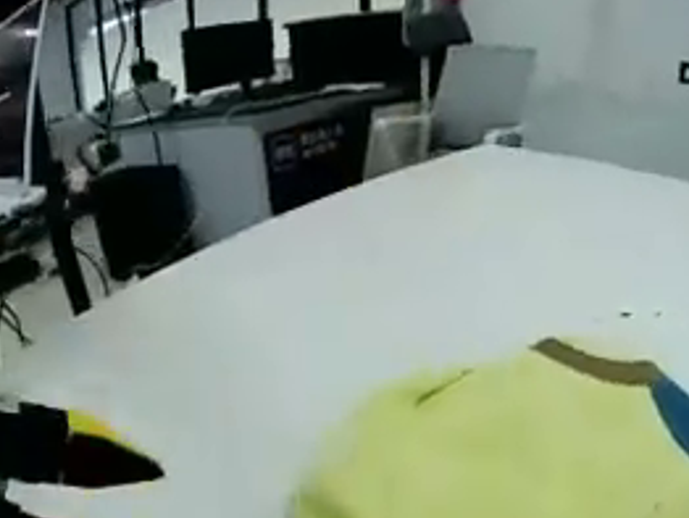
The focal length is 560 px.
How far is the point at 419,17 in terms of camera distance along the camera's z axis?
8.104ft

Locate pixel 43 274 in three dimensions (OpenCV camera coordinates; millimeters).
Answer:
(-1972, -24, 3284)

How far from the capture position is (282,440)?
33.4cm

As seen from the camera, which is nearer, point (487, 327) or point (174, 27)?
point (487, 327)

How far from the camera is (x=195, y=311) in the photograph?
52.3 cm

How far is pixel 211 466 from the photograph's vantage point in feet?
1.04

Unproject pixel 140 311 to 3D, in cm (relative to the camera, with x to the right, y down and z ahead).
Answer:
(-21.0, 4.4, 54.5)

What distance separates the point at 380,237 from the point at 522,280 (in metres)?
0.19

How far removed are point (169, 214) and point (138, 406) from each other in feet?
7.53

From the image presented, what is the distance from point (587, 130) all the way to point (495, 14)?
1595 millimetres

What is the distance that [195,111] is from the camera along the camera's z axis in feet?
8.27

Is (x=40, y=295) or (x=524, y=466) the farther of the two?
(x=40, y=295)

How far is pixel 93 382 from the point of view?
0.43 meters

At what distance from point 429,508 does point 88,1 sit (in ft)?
23.69

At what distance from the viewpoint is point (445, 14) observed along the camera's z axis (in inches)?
95.50

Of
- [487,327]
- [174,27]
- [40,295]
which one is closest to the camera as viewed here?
[487,327]

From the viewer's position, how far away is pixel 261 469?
0.31 meters

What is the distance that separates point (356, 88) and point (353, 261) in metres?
2.10

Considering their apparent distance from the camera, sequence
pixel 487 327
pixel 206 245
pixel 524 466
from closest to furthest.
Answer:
pixel 524 466
pixel 487 327
pixel 206 245

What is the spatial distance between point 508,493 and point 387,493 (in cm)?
6.3

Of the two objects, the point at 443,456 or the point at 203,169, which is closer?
the point at 443,456

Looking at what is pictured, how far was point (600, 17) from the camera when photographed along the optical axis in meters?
2.29

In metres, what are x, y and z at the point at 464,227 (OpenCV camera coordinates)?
(0.141, -0.040, 0.658)
